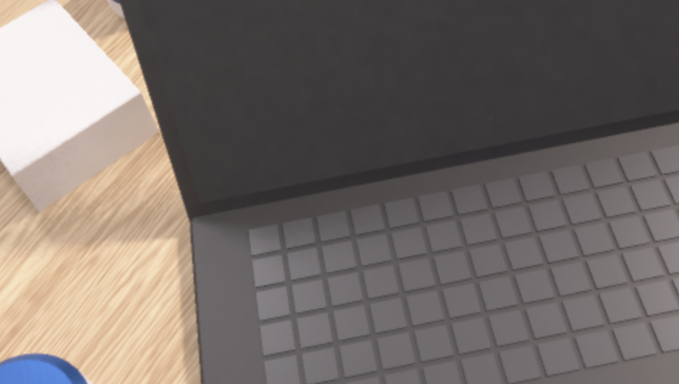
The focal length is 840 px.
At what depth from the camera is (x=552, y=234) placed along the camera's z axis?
443mm

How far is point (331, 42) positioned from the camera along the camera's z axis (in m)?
0.417

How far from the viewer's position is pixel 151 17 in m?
0.398

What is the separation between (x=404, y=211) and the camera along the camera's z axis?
459 millimetres

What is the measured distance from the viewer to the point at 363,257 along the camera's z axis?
446 millimetres

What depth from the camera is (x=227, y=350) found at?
1.403ft

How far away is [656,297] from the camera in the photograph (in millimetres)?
419

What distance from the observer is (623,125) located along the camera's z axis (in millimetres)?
469

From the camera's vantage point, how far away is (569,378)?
15.87 inches
